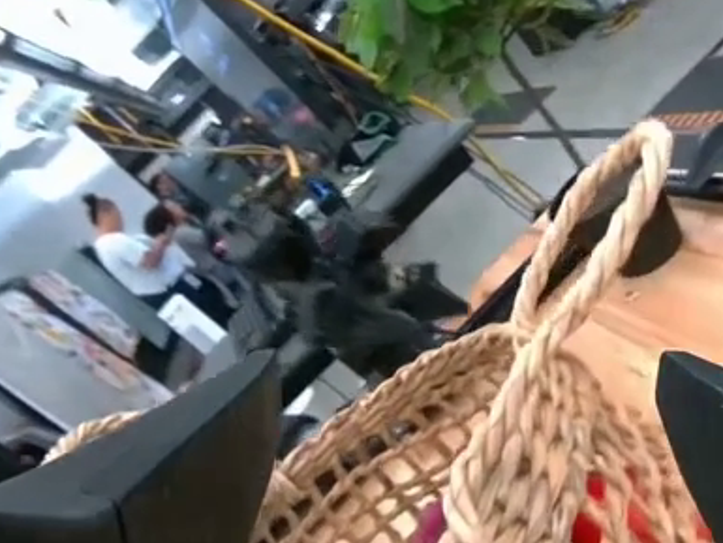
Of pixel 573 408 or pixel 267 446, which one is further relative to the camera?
pixel 573 408

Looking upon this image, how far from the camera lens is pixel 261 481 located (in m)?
0.096

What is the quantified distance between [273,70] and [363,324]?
582mm

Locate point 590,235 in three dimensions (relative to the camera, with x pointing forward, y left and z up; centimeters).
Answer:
(59.5, -23.3, 3.6)

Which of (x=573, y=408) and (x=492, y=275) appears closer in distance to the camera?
(x=573, y=408)

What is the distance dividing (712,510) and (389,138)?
56.64 inches

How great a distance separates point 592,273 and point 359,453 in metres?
0.270

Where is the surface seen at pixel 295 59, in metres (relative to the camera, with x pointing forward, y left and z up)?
(1.043, 0.109, 0.361)

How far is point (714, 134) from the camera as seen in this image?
62.7 centimetres

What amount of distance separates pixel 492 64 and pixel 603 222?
19.8 centimetres

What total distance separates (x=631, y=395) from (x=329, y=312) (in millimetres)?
284

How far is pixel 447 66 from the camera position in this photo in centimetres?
49.8

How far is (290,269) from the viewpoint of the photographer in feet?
2.051

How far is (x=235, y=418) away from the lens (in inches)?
3.34

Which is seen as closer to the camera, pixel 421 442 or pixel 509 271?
pixel 421 442

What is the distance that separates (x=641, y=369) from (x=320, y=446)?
0.986 feet

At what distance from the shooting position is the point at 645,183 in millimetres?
208

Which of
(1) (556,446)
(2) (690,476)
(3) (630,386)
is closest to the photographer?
(2) (690,476)

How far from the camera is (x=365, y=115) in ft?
4.850

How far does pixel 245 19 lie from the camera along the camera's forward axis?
97.7cm

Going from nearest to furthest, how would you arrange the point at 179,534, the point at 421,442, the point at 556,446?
the point at 179,534 → the point at 556,446 → the point at 421,442

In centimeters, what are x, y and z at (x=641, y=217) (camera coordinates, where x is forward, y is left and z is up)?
(20.4, -9.8, 1.9)

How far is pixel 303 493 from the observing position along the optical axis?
16.61 inches
